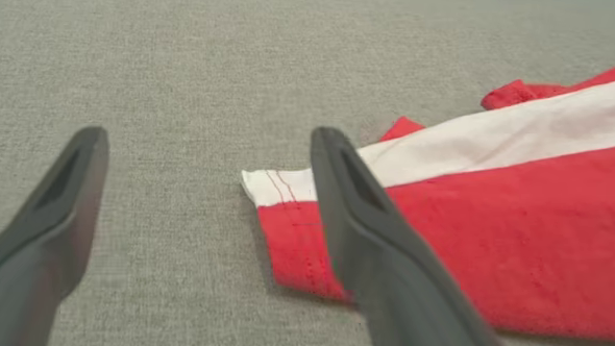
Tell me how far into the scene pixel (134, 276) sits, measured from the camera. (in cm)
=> The depth is 18.8 cm.
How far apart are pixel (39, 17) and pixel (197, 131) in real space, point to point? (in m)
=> Approximately 0.168 m.
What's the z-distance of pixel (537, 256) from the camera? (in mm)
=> Estimated at 203 mm.
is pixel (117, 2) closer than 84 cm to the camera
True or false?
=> true
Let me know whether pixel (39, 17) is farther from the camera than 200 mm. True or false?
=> true
